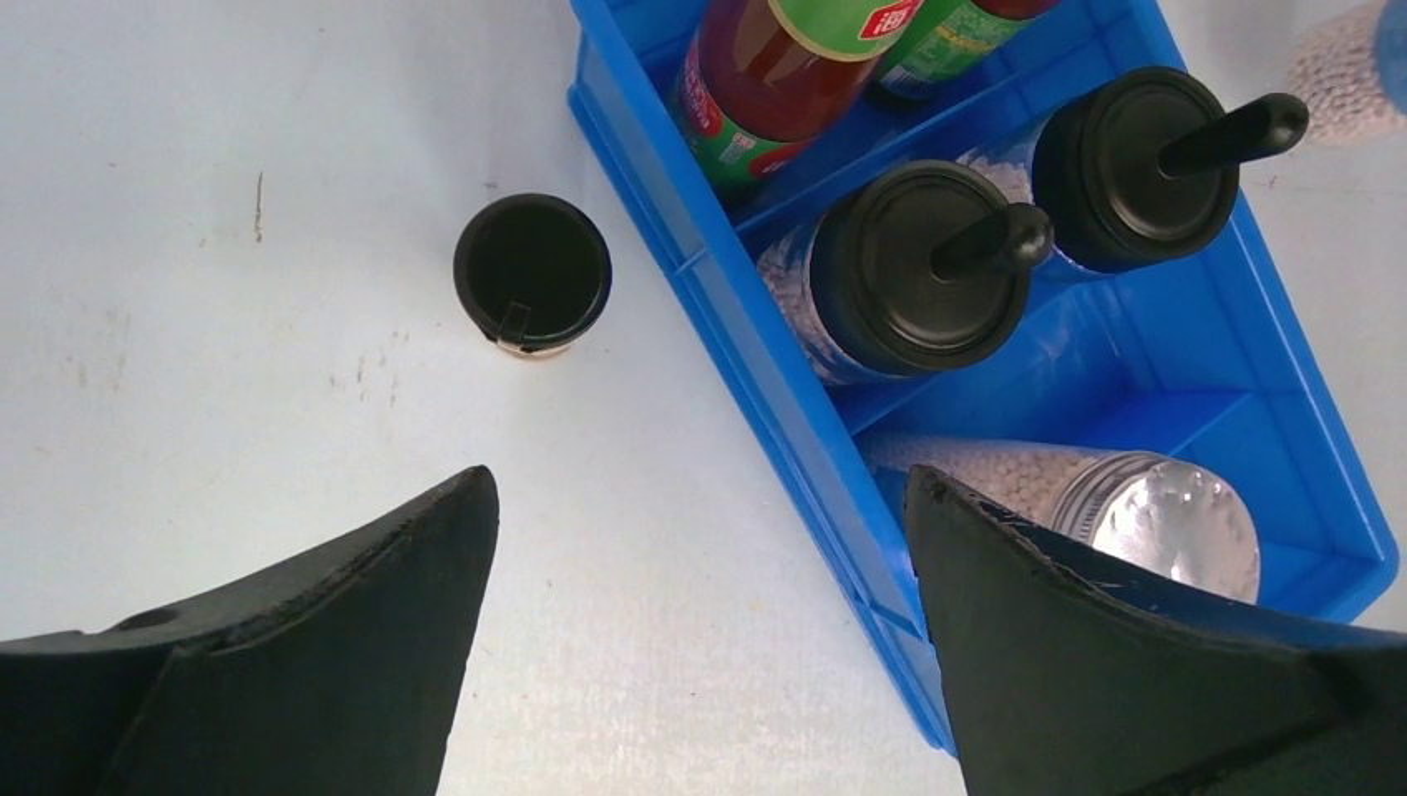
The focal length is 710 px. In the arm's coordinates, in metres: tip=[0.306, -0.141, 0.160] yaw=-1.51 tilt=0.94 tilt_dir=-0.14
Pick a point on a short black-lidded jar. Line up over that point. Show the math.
Short black-lidded jar: at (531, 274)
Spot straight below the gripper: (608, 454)
Gap right in the picture ≈ -0.034 m
Gap up in the picture ≈ 0.051 m
Picture right, in the arm's axes = (cos(yaw), sin(yaw)) = (cos(-1.51), sin(-1.51)) = (0.061, -0.998)
Picture up, in the arm's axes = (-sin(yaw), cos(yaw)) = (0.998, 0.061)
Move = gap right × picture right + gap up × picture up = -0.034 × (0.061, -0.998) + 0.051 × (0.998, 0.061) = (0.049, 0.037) m
Target = tip + move = (0.306, -0.141) + (0.049, 0.037) = (0.355, -0.104) m
Length of the move = √(0.049² + 0.037²) = 0.061 m
Lined up before the move (within 0.02 m)? 0.061 ≥ 0.02, so no
